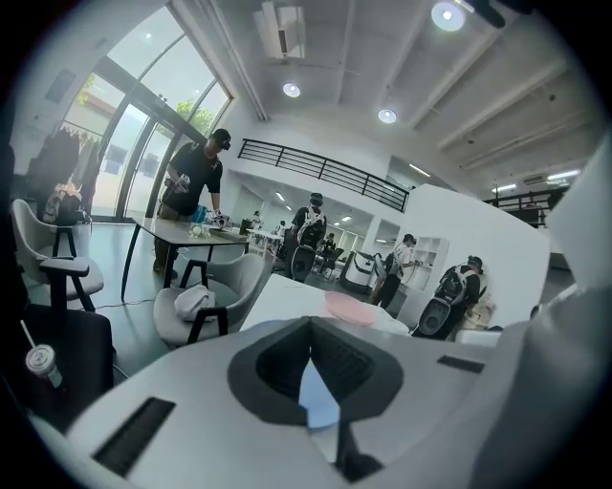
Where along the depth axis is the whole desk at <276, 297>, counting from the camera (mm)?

The depth is 527 mm.

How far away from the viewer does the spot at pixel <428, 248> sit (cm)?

Its depth is about 248.0 cm.

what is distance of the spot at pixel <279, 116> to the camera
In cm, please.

Depth: 430.0 cm.

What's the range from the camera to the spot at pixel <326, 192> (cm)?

That's 426.2 cm.

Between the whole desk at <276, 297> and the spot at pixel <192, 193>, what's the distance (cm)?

Just about 154.9 cm.

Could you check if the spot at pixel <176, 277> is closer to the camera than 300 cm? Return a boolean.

true

